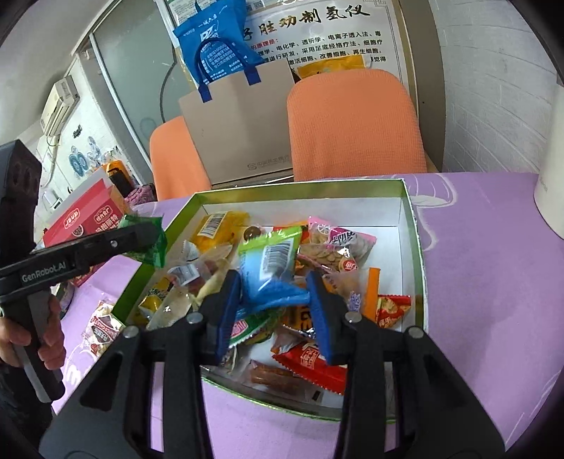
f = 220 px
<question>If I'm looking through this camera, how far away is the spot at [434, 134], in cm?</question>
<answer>It's 68.6 cm away.</answer>
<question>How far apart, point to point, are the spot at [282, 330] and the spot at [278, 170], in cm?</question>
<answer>Estimated: 67.3 cm.</answer>
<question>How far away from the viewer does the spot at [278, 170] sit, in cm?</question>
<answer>Depth: 75.6 cm.</answer>
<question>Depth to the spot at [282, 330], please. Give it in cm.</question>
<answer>Roughly 13.3 cm from the viewpoint.</answer>
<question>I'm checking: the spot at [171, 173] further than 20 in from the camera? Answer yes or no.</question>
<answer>Yes</answer>
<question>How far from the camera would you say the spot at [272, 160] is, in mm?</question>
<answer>About 735 mm.</answer>
